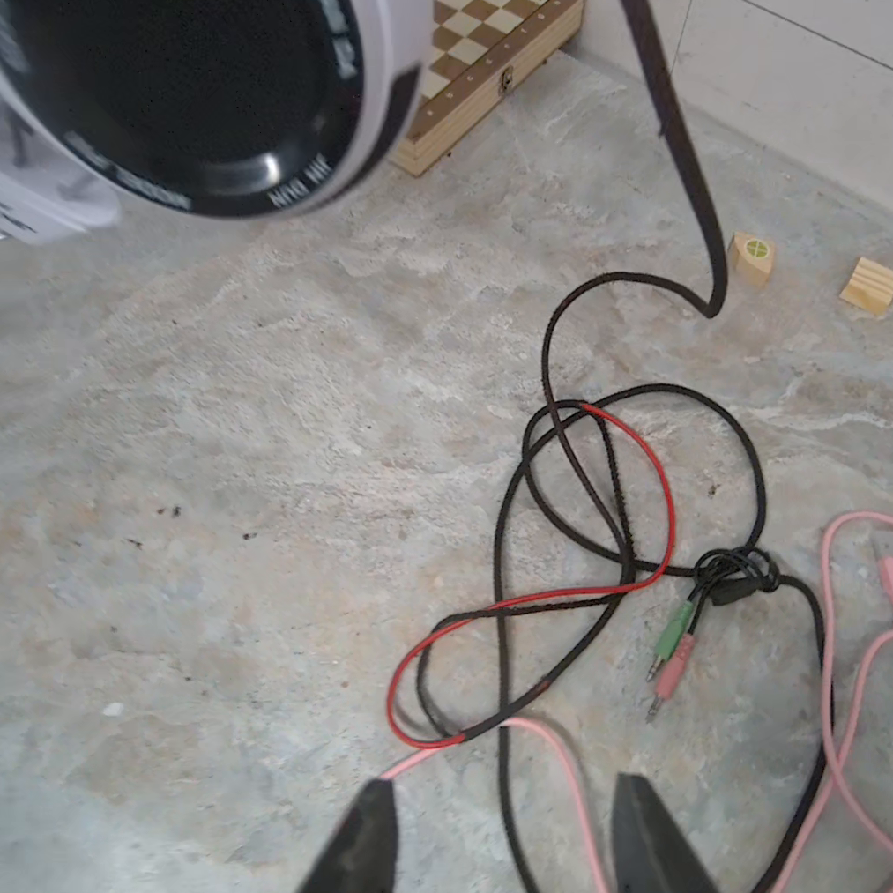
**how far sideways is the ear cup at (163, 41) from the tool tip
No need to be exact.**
Left 6 cm.

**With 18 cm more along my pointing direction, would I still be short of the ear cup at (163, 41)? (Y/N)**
N.

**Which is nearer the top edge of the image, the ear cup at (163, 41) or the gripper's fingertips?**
The ear cup at (163, 41).

